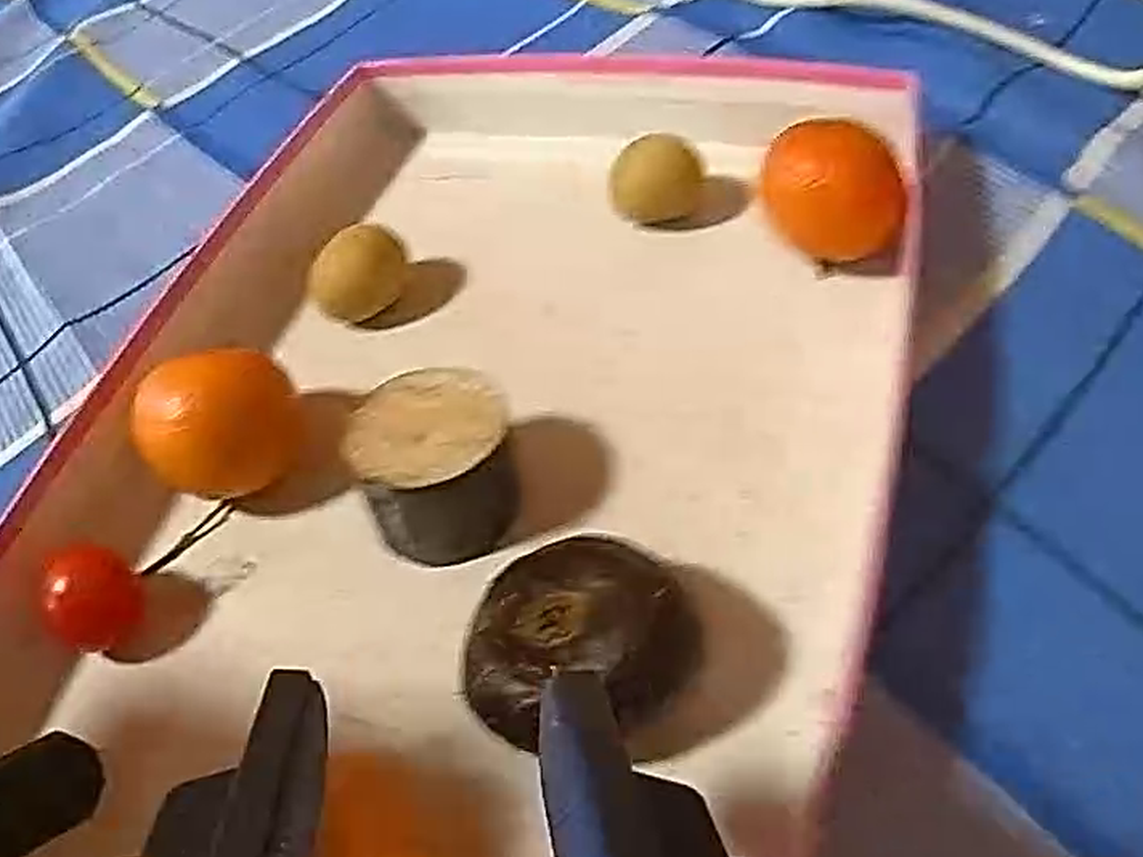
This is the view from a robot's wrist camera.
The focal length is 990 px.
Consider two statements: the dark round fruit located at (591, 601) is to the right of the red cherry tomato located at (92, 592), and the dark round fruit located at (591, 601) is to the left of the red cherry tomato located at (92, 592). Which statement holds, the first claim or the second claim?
The first claim
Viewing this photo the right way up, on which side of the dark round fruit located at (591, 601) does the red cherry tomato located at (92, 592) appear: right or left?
Left
